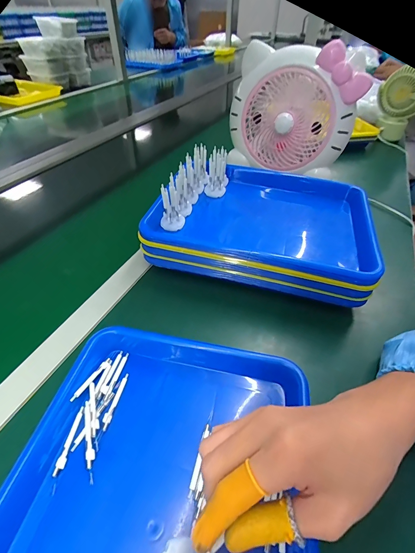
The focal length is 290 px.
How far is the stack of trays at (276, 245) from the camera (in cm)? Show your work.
Edges: (139, 222), (383, 273)
Actual size: about 41.2 cm
Size in the image = sqrt((383 - 139)^2 + (273 - 222)^2) = 249 px
Distance = focal length * actual size / size in the image = 290 * 41.2 / 249 = 48.0 cm
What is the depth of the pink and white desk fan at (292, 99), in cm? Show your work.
Edges: (237, 88), (371, 88)
Actual size: about 26.4 cm
Size in the image = 371 - 237 = 134 px
Distance = focal length * actual size / size in the image = 290 * 26.4 / 134 = 57.1 cm
